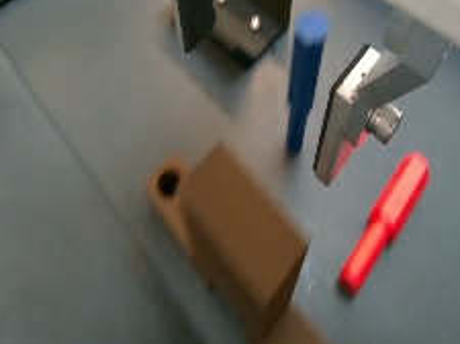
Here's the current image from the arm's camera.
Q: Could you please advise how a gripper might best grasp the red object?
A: Close the jaws across its narrow width.
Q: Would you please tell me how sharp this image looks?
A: Rather soft and slightly blurry.
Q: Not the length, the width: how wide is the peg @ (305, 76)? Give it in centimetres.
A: about 1.8 centimeters
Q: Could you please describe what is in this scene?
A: A gripper with metal fingers is held over a grey surface. Below it are a brown block-like object with a round hole at one end, an upright blue peg-like object, and a red one lying on its side. A dark bracket-like part is visible near the top edge.
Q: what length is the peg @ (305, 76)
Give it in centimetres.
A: about 10.1 centimeters
